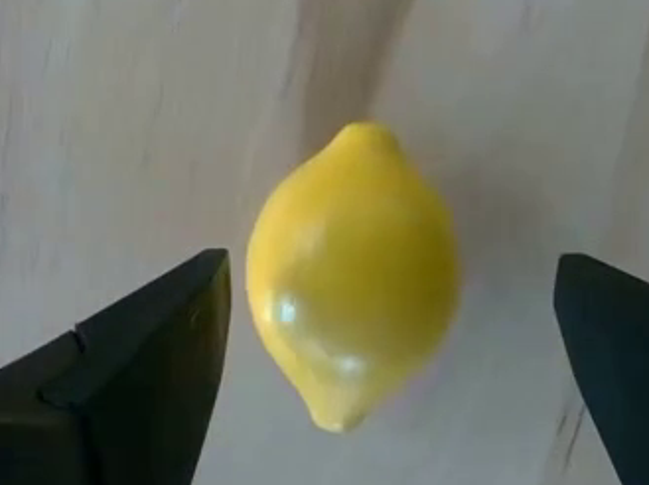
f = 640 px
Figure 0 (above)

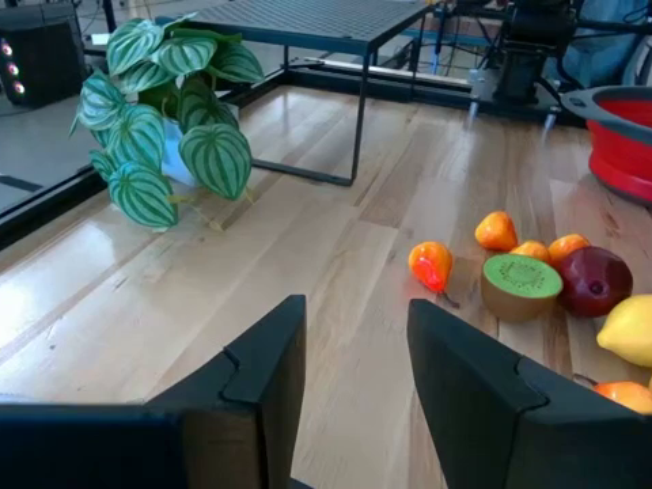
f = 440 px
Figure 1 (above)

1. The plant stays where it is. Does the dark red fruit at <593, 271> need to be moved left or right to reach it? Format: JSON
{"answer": "left"}
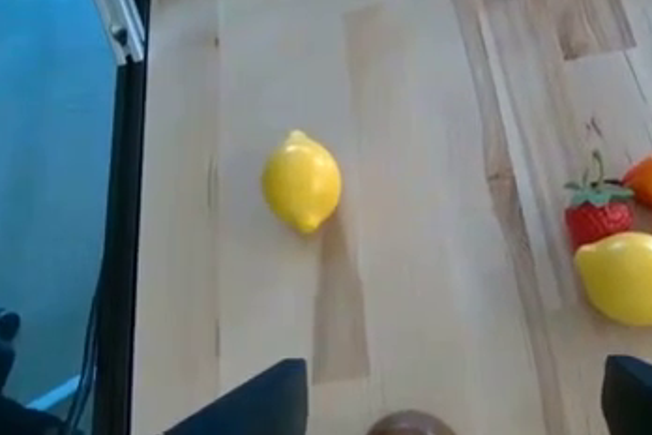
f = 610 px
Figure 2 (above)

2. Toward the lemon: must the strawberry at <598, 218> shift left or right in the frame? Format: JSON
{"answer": "left"}
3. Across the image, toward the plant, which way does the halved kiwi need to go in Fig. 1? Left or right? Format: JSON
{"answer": "left"}
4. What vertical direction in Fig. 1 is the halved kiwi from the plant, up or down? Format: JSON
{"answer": "down"}
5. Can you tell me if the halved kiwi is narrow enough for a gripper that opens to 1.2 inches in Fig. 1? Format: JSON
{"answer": false}
